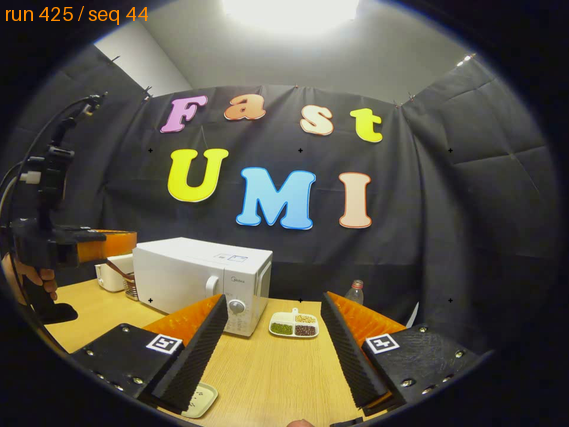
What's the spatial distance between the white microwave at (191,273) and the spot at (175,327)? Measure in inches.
~14.9 in
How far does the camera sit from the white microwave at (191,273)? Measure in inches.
~16.0 in
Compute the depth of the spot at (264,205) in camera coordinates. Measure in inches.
~33.3 in
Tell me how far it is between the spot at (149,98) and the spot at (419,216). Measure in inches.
~78.6 in
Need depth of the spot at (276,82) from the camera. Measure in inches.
~73.4 in
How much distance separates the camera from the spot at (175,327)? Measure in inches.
~3.1 in
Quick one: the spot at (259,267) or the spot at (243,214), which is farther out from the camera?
the spot at (243,214)
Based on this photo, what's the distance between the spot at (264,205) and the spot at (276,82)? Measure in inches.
~82.9 in
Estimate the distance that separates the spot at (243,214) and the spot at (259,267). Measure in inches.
~17.5 in
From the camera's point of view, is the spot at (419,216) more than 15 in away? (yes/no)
yes
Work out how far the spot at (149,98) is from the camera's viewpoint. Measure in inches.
~36.4 in
